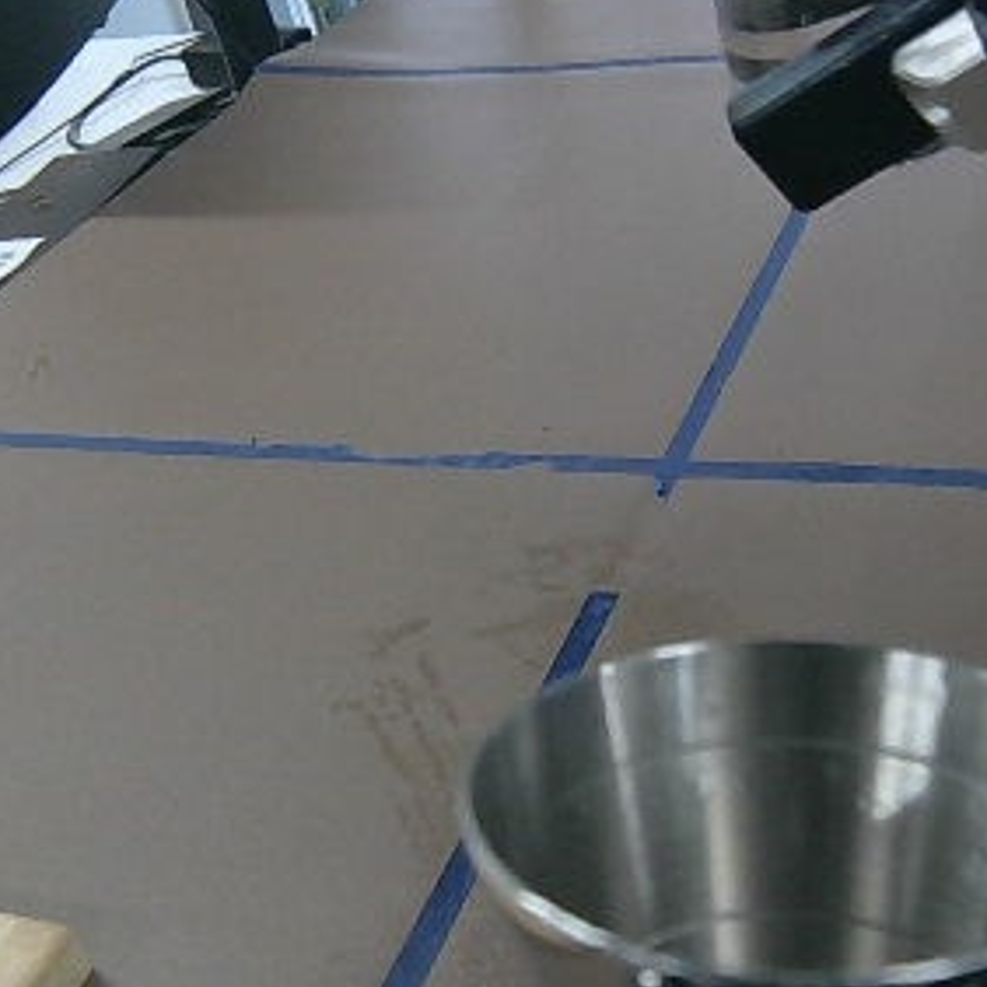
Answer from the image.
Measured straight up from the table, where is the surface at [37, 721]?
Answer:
0 mm
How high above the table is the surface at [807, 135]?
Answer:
231 mm
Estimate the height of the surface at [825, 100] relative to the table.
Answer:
236 mm
